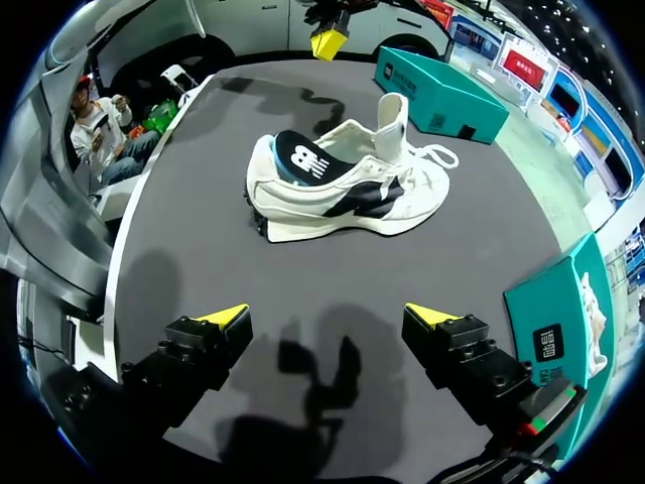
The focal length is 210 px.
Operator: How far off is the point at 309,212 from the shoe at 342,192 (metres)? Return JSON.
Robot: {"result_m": 0.04}
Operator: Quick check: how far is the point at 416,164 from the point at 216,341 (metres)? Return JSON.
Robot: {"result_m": 0.28}
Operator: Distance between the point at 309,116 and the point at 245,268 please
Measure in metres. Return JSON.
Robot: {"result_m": 0.36}
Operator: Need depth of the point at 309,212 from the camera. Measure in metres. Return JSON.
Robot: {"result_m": 0.23}
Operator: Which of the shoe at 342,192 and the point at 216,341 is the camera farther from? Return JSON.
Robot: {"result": "shoe at 342,192"}
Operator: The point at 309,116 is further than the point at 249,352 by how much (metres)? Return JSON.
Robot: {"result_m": 0.23}
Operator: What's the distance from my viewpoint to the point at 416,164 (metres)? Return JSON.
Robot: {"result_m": 0.25}
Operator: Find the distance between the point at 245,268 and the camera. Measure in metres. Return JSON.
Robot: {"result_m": 0.25}
